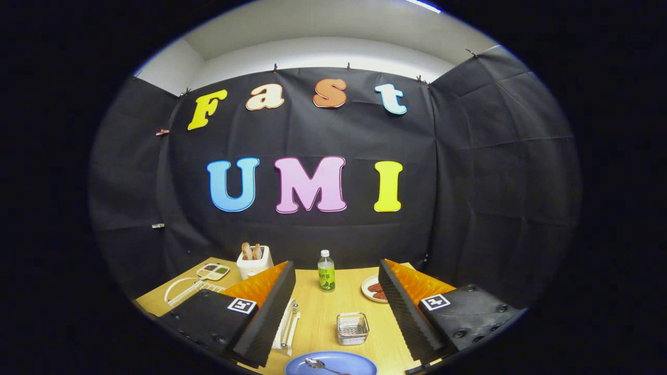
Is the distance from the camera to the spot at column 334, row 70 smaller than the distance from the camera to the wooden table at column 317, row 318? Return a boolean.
false
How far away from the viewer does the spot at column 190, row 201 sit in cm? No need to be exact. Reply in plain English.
66 cm from the camera.
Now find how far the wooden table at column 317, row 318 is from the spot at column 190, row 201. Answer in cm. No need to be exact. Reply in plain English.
approx 87 cm
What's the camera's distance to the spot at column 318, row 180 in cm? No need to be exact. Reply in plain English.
Estimated at 78 cm.
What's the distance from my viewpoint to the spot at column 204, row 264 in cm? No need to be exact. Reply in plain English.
The spot at column 204, row 264 sits about 57 cm away.
